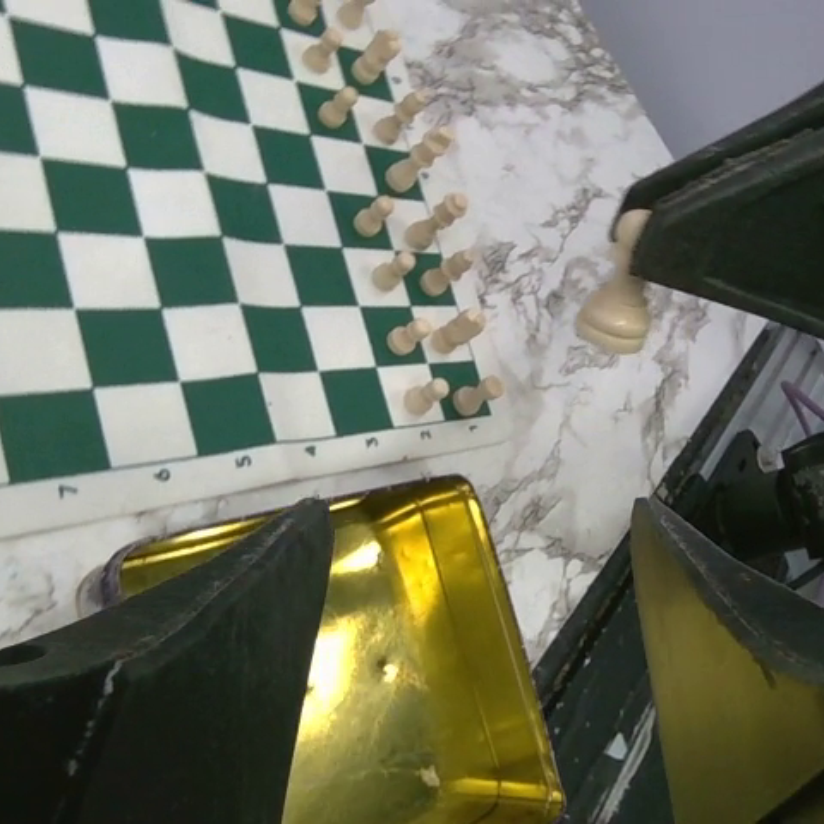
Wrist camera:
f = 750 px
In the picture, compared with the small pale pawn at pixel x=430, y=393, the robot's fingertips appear lower.
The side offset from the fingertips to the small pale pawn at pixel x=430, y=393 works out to 0.04 m to the left.
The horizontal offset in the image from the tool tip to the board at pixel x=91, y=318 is 0.18 m to the left.
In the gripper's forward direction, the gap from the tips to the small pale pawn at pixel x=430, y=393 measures 0.20 m.
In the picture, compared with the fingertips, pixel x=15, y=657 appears lower.
